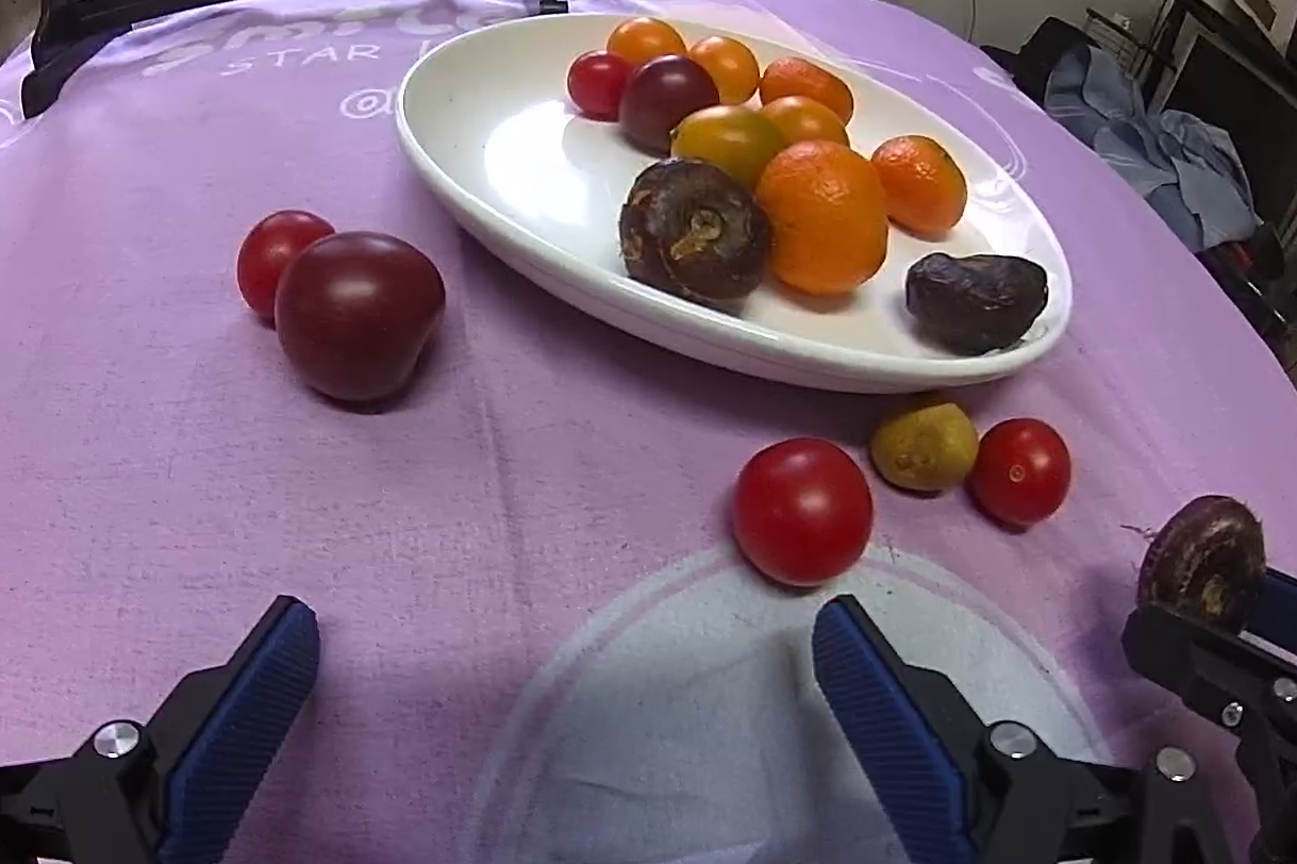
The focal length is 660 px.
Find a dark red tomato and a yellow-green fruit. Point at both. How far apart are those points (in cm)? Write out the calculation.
Dark red tomato: pixel (359, 316), depth ≈ 13.7 cm
Yellow-green fruit: pixel (923, 447), depth ≈ 14.4 cm
Gap in the image plane ≈ 13.6 cm
Depth gap = 14.4 - 13.7 = 0.7 cm
Total distance = √(gap in the image plane² + depth gap²) = √(13.6² + 0.7²) = 13.6 cm
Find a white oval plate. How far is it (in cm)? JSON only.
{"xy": [489, 176], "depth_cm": 20.8}
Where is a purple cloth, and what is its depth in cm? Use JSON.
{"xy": [43, 474], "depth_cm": 13.0}
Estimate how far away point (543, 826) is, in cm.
10.1
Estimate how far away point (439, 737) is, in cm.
11.0
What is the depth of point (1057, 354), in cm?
20.0
